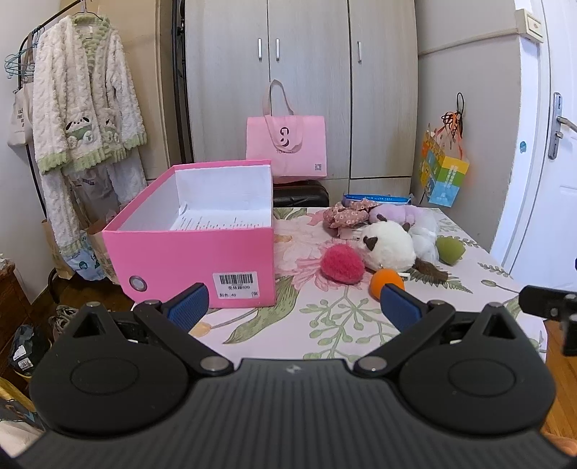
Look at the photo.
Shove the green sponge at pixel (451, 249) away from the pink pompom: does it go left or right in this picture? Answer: Right
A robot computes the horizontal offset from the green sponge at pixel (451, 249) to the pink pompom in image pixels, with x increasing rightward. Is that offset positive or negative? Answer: Negative
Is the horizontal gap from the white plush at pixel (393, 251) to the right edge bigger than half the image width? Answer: No
